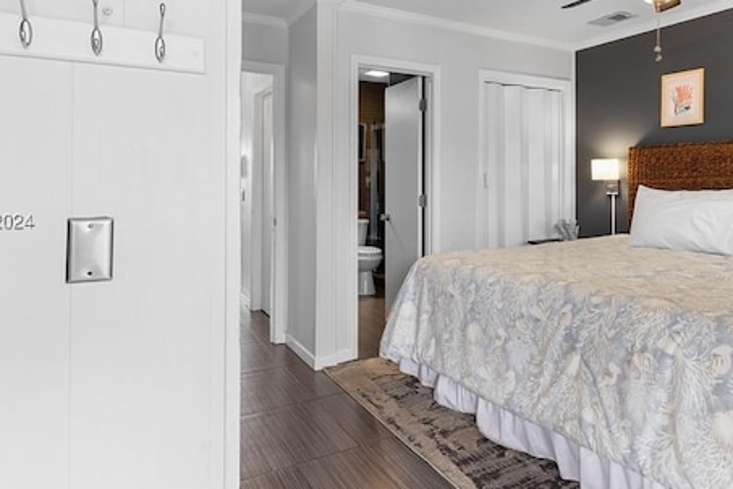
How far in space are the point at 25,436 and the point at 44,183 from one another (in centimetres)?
41

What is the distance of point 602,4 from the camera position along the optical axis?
359 centimetres

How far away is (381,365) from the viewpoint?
12.4ft

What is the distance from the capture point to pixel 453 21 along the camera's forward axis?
4.07 metres

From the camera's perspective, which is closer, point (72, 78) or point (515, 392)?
point (72, 78)

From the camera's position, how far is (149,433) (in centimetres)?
101

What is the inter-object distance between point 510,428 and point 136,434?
190 cm

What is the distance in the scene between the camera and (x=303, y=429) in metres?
2.79

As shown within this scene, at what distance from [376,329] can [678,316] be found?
10.7ft

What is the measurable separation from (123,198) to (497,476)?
1.92 meters

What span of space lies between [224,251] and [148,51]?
1.25 feet

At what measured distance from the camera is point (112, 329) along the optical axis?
98 centimetres

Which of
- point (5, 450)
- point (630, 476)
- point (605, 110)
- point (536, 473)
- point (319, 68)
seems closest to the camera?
point (5, 450)

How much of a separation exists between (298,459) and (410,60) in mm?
2882

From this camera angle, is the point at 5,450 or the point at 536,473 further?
the point at 536,473

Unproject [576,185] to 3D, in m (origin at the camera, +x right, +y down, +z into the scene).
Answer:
(2.01, -0.56, 4.79)

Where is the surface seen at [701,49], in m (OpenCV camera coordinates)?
(2.47, -1.44, 3.58)

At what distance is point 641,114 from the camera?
4083 millimetres

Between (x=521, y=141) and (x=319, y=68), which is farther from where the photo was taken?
(x=521, y=141)

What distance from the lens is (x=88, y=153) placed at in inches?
37.0

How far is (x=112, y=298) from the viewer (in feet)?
3.20

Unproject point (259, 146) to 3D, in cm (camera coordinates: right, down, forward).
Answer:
(-104, -98, 537)

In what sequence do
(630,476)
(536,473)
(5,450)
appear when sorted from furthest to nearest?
(536,473)
(630,476)
(5,450)
